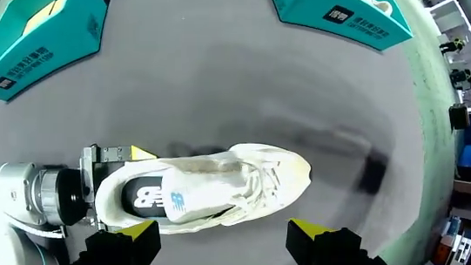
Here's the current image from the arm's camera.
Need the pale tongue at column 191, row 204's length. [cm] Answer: 8.3cm.
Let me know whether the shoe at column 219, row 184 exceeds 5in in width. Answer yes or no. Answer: No.
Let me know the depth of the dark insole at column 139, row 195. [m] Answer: 0.228m.
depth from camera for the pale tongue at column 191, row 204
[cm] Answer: 19.8cm.
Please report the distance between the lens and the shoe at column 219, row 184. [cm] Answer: 20.3cm.
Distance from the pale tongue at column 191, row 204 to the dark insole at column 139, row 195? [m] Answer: 0.084m.
